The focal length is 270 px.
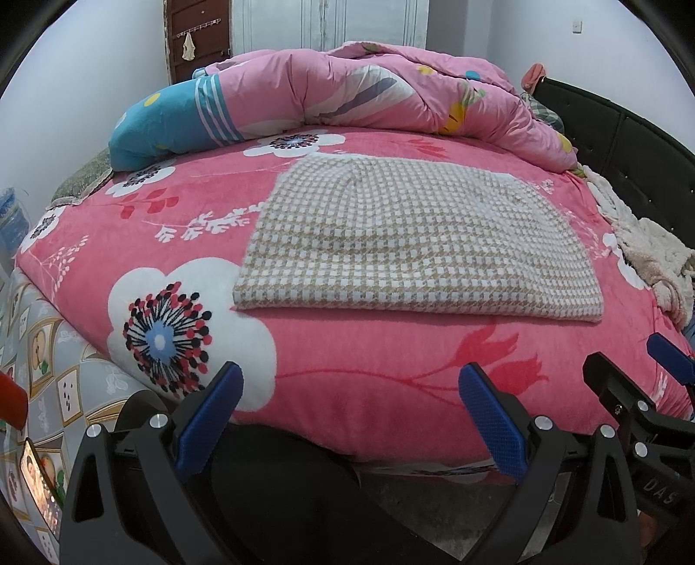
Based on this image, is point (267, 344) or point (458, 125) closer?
point (267, 344)

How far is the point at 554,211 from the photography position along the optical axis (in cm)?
32.4

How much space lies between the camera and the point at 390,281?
0.245 metres

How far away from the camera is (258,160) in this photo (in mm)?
533

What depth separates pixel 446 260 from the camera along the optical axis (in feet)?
0.830

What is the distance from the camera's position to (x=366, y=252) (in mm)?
274

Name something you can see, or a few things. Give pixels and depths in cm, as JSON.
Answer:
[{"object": "pink bedspread", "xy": [369, 370], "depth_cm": 22.2}, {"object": "houndstooth garment", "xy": [417, 244], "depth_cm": 26.8}]

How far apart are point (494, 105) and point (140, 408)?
3.450ft

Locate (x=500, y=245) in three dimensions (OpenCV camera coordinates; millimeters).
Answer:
(172, -52, 262)

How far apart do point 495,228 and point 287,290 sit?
0.806 feet

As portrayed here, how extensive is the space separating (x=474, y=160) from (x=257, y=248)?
0.599m

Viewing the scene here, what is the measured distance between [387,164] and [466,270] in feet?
0.691

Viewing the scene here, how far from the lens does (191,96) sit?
46.6 cm

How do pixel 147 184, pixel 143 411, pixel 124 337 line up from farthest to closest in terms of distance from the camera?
pixel 147 184 → pixel 124 337 → pixel 143 411

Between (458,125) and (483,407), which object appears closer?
(483,407)

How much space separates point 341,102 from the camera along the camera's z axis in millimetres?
620

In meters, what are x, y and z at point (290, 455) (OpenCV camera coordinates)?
(-0.051, 0.146, 0.204)

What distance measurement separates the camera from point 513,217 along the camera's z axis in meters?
0.304
